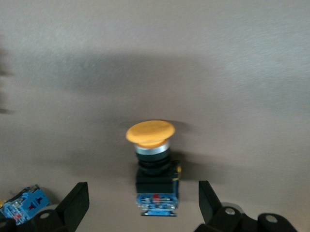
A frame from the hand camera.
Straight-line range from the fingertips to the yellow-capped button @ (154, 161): 3cm.
